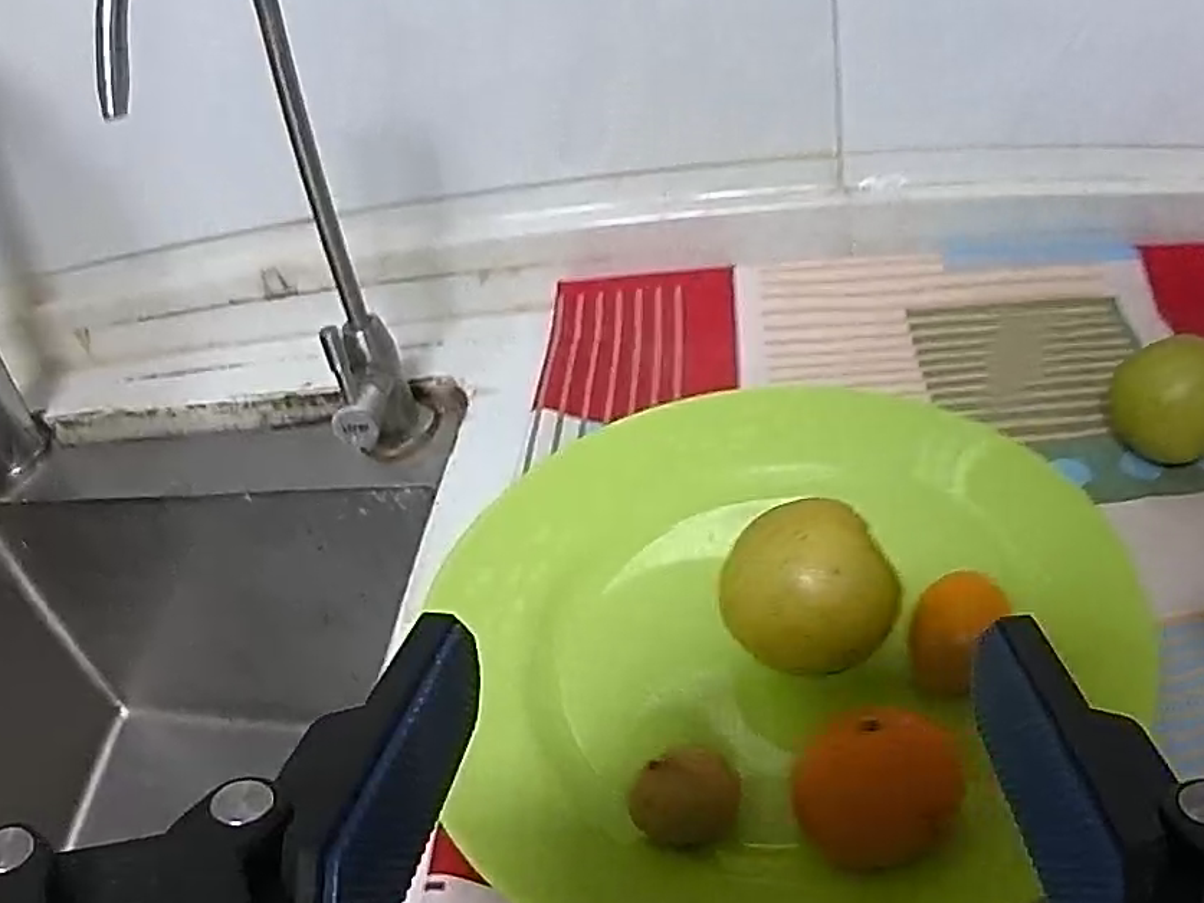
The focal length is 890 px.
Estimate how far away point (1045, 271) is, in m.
0.417
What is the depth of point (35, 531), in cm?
39.7
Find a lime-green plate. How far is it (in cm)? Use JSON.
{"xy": [587, 581], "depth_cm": 28.7}
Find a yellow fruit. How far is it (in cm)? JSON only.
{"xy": [810, 594], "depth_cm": 23.0}
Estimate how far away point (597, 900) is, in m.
0.188
